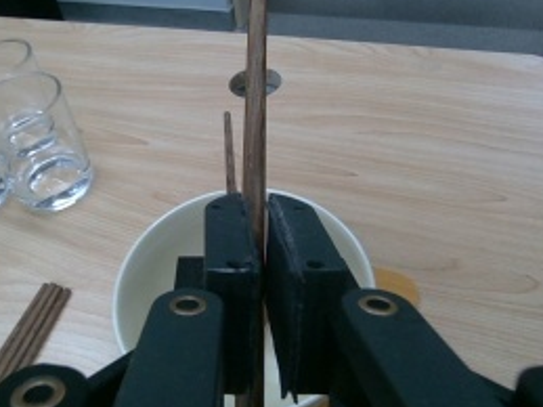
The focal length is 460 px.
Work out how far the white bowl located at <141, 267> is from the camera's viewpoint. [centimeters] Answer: approximately 22.8 cm
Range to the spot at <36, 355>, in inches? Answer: approximately 10.3 in
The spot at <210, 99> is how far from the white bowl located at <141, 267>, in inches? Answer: approximately 9.1 in
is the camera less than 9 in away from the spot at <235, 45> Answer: no
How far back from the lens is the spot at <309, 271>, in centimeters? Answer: approximately 7.6 cm
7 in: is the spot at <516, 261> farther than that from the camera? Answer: yes
